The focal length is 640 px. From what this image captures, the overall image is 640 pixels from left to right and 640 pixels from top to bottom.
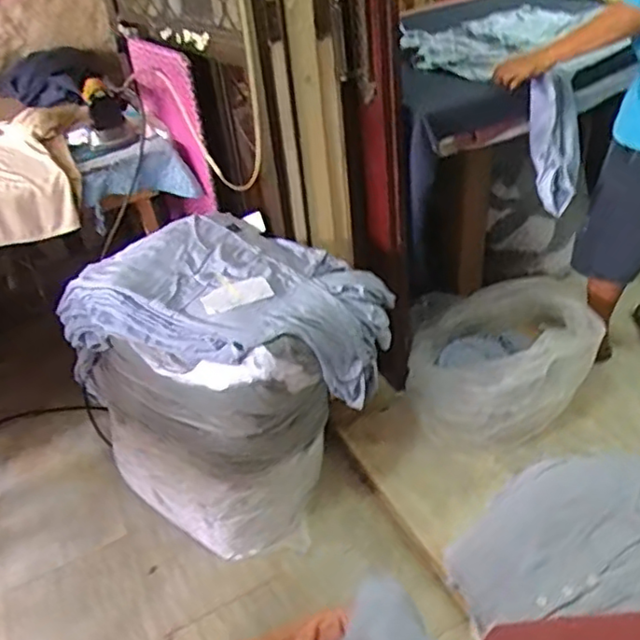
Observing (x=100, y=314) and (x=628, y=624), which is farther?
(x=100, y=314)

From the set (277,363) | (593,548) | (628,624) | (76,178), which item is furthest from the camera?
(76,178)

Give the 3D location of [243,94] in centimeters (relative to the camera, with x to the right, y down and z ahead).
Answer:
(-19.4, -57.4, 163.1)

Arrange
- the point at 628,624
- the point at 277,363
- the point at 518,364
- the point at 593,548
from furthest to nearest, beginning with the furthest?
the point at 518,364, the point at 277,363, the point at 593,548, the point at 628,624

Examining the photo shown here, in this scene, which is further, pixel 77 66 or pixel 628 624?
pixel 77 66

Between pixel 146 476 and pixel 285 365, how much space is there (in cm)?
56.4

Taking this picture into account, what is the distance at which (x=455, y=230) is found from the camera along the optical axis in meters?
1.98

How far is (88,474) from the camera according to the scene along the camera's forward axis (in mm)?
1712

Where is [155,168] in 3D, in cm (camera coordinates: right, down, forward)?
(-38.0, -35.0, 147.7)

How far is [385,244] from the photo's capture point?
1.59 m

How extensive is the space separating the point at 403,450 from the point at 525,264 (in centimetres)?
80.9

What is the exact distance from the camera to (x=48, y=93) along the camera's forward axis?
1818 mm

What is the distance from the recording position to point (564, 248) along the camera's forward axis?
79.91 inches

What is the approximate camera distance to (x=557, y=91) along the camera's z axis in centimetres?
146.1

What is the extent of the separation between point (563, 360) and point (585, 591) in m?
0.91

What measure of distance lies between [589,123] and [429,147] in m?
1.01

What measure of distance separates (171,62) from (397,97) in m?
0.51

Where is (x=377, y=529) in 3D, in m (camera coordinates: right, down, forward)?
(0.143, 0.520, 1.590)

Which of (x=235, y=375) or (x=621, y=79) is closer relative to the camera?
(x=235, y=375)

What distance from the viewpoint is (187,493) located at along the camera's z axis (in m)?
1.48

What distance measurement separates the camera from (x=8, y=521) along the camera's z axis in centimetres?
164.6

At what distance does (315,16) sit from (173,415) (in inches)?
34.34

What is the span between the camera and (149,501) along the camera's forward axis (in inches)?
62.64
